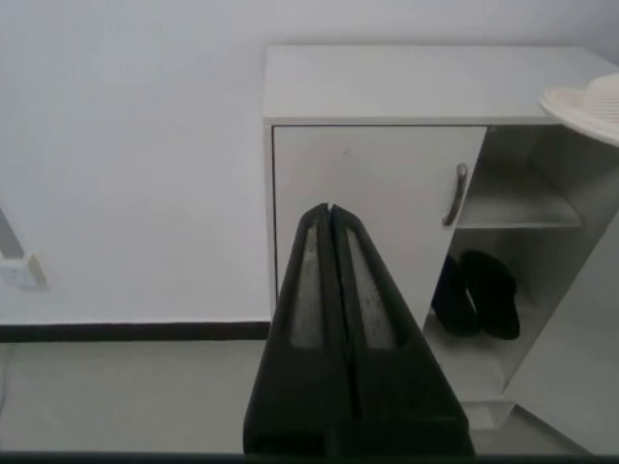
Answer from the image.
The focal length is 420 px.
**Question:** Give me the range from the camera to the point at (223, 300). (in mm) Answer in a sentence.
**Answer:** The photo places the point at (223, 300) at a depth of 1042 mm.

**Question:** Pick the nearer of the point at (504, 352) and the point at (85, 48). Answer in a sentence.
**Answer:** In the comparison between the point at (504, 352) and the point at (85, 48), the closer to the camera is the point at (85, 48).

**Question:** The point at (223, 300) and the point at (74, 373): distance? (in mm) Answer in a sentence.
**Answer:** The actual distance between the point at (223, 300) and the point at (74, 373) is close to 421 mm.

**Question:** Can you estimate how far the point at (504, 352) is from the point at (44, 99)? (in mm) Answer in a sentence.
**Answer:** The real-world distance between the point at (44, 99) and the point at (504, 352) is approximately 1012 mm.

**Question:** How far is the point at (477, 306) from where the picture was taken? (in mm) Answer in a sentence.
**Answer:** As far as I can tell, the point at (477, 306) is 797 mm from the camera.

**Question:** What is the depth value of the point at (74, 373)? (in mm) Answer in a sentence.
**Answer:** As far as I can tell, the point at (74, 373) is 1033 mm from the camera.

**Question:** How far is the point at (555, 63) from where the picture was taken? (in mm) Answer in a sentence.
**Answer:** The point at (555, 63) has a depth from the camera of 622 mm.

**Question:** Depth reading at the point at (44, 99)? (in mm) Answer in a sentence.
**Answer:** As far as I can tell, the point at (44, 99) is 700 mm from the camera.

